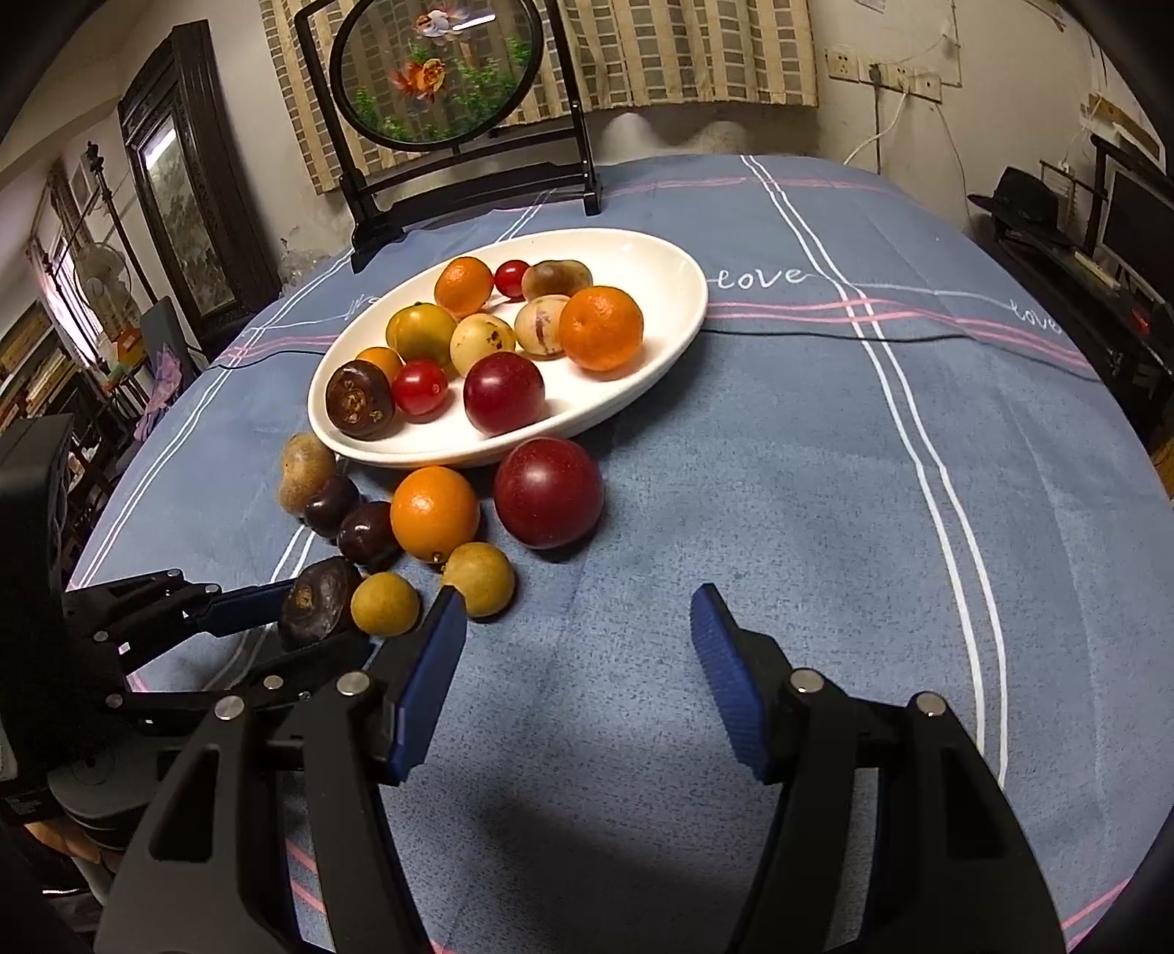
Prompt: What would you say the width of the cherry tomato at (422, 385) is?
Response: Approximately 31 mm.

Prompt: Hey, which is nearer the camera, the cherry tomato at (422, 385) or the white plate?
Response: The cherry tomato.

